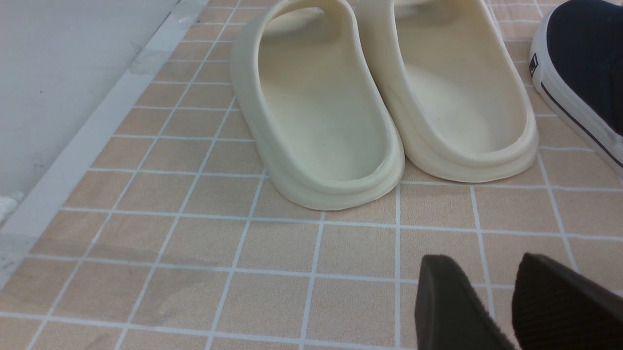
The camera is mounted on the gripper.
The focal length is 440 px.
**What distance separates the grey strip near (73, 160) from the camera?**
37.6 cm

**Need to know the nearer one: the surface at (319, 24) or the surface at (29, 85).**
the surface at (319, 24)

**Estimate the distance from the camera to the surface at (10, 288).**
28.7 cm

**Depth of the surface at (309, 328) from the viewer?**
24.6 cm

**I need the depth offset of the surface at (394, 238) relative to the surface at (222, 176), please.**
-6.0 cm

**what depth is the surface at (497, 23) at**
47.3 cm

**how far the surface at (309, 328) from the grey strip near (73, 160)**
26.0 cm

